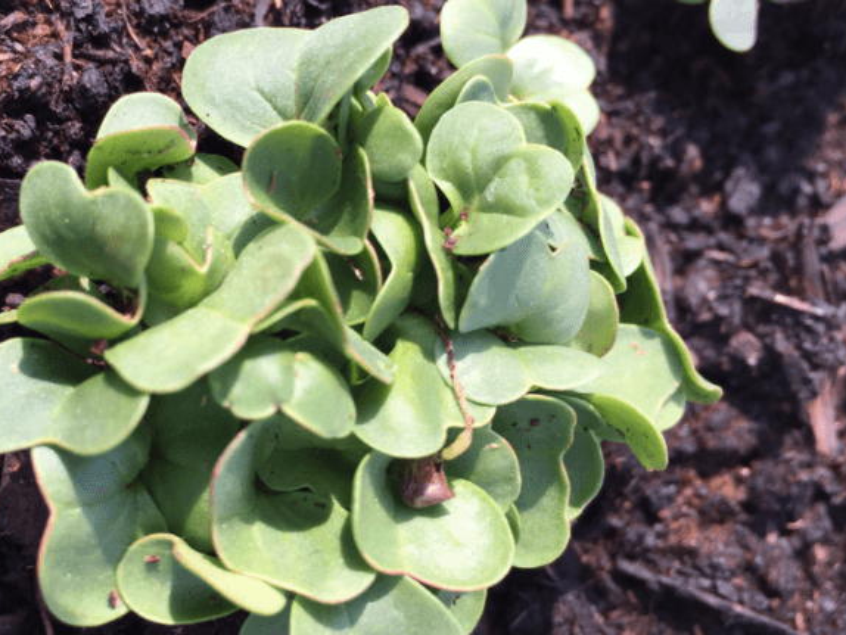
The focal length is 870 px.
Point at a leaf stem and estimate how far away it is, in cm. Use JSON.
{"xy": [460, 397], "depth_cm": 9.3}
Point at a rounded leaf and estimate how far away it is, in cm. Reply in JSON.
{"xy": [34, 402], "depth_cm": 8.6}
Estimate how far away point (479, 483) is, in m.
0.100
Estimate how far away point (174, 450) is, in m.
0.093
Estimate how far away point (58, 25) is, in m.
0.115
